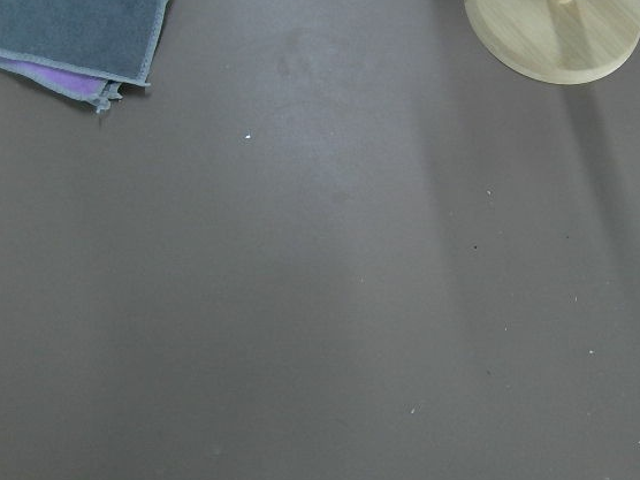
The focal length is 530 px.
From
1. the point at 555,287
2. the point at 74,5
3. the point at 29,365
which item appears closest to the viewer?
the point at 29,365

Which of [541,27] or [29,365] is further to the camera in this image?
[541,27]

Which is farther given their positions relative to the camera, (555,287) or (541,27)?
(541,27)

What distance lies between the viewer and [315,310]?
359 millimetres

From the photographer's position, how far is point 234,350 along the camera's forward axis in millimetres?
351

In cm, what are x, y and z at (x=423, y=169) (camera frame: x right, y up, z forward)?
(7.6, 5.2, 39.2)

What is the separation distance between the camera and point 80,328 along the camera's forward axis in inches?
13.79

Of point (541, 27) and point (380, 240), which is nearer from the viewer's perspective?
point (380, 240)

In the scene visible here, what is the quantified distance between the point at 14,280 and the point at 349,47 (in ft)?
0.959

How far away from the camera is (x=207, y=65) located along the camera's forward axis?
1.323 feet

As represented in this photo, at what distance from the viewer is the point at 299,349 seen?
0.353 meters

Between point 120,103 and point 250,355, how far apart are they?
20.7 centimetres

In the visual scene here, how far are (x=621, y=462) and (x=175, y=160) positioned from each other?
36.5 centimetres

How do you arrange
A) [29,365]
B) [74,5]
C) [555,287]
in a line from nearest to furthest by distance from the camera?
1. [29,365]
2. [555,287]
3. [74,5]

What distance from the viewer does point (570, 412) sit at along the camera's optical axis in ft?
1.164

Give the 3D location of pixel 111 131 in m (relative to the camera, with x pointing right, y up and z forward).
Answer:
(-0.151, 0.078, 0.385)

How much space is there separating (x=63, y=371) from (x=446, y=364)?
248 millimetres

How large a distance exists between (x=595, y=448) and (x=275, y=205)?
26.9 centimetres

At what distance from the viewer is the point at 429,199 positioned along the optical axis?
1.265ft

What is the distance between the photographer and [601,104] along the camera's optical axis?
0.415m

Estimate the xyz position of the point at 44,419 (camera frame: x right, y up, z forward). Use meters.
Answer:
(-0.171, -0.111, 0.336)

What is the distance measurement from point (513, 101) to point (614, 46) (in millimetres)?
96

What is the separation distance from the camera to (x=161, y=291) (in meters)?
0.359
